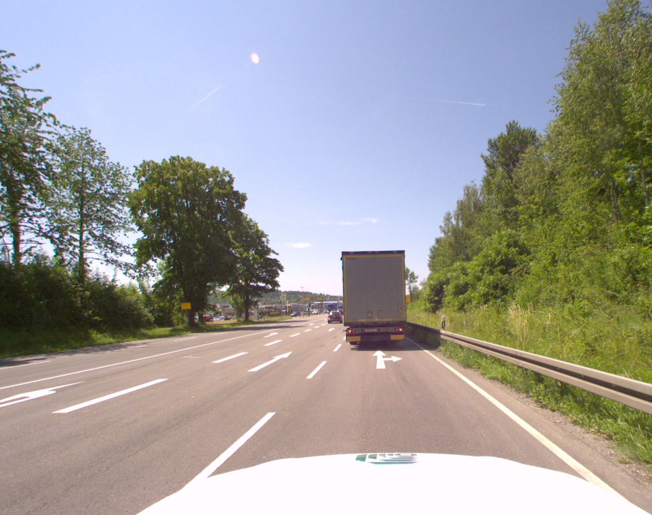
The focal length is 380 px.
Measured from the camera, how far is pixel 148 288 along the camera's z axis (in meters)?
45.7

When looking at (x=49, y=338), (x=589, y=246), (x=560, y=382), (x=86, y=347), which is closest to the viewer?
(x=560, y=382)

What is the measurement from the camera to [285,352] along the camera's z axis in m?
15.0

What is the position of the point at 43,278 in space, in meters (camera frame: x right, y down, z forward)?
(-18.26, 1.66, 28.01)

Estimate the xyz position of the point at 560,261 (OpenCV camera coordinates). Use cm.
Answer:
(1091, 13, 1617)

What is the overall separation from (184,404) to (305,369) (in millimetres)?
3976

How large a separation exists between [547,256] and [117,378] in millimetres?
18075

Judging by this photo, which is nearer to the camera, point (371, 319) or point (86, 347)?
point (371, 319)

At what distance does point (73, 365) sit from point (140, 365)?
2.43m

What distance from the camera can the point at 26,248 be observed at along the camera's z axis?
27091 mm

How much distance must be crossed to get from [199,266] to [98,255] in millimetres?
7992

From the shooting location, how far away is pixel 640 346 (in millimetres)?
6977

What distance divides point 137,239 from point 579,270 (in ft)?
123

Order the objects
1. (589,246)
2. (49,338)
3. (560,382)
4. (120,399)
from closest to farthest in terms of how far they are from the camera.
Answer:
(560,382) → (120,399) → (589,246) → (49,338)

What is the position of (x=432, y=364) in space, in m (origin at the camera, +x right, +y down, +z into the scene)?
(2.98, 2.93, 9.82)

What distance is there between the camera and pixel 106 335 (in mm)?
29947

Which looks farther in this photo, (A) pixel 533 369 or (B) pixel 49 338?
(B) pixel 49 338

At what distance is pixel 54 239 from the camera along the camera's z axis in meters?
27.2

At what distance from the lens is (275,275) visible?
63.0m

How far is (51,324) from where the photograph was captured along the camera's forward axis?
89.1 ft

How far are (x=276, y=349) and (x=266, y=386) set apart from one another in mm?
8591

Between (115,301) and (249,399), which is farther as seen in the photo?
(115,301)

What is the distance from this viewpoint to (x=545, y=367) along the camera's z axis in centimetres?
542
